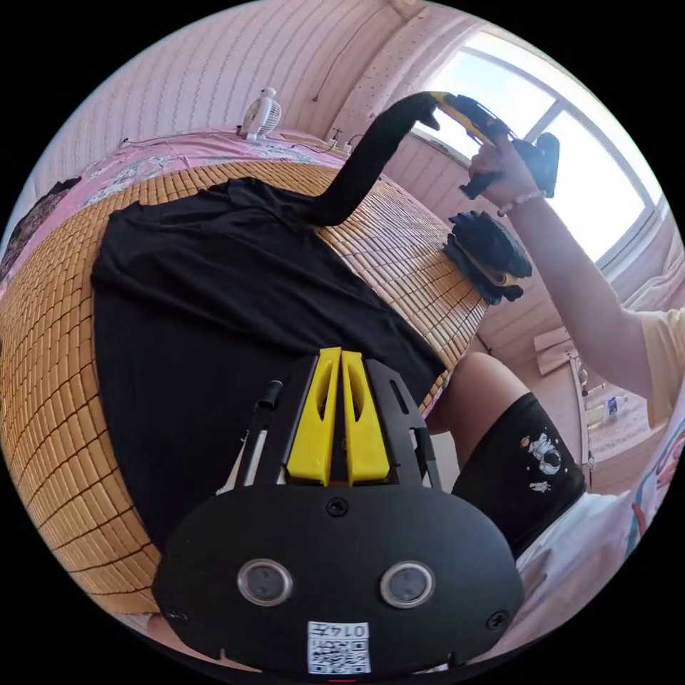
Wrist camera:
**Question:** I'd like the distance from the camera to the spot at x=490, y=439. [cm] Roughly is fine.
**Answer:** 27 cm

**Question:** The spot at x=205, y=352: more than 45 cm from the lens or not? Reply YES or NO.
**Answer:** NO

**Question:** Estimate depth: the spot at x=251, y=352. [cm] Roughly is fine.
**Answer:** 22 cm

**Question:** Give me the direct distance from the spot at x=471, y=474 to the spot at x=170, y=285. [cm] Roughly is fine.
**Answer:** 55 cm

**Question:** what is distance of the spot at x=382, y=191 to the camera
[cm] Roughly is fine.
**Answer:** 73 cm

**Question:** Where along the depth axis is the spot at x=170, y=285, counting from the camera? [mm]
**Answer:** 196 mm

